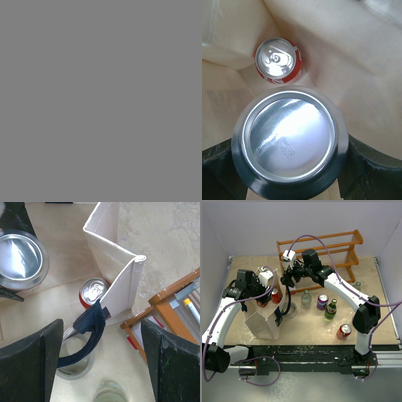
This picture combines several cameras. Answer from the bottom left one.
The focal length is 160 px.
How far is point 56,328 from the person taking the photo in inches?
5.05

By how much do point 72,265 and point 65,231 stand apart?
0.10m

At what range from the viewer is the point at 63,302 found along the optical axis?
41.5cm

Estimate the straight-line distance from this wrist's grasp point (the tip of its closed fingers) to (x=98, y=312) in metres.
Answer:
0.03

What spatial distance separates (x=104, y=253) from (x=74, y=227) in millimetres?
98

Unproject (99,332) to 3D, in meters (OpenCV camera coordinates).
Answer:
(-0.001, 0.034, 0.184)

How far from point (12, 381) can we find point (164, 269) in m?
0.44

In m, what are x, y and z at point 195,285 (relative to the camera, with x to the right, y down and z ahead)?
(0.148, -0.026, 0.247)

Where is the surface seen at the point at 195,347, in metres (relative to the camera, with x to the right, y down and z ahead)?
(0.047, 0.022, 0.078)

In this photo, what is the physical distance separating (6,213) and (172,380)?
195mm

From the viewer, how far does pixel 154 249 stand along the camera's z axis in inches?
17.77

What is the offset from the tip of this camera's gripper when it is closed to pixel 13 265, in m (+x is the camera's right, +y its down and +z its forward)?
(-0.091, -0.055, 0.020)

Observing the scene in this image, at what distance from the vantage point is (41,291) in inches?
16.74

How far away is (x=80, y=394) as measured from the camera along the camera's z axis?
35.9cm

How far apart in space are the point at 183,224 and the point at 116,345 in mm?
396

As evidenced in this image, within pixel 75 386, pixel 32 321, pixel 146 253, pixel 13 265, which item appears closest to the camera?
pixel 13 265

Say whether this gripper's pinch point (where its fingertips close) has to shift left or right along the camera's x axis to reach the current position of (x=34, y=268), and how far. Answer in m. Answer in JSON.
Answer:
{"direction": "left", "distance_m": 0.072}

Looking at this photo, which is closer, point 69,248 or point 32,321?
point 69,248

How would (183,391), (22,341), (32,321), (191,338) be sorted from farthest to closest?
(32,321) > (191,338) > (22,341) > (183,391)

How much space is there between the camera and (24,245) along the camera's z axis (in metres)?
0.17

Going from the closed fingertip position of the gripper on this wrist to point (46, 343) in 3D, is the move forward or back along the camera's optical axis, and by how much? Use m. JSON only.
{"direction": "back", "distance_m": 0.045}

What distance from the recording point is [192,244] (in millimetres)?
451

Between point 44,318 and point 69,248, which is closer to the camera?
point 69,248

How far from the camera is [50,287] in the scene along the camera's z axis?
426 millimetres

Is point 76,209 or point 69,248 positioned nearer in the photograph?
point 76,209

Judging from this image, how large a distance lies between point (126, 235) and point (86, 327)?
1.233ft

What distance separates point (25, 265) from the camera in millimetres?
173
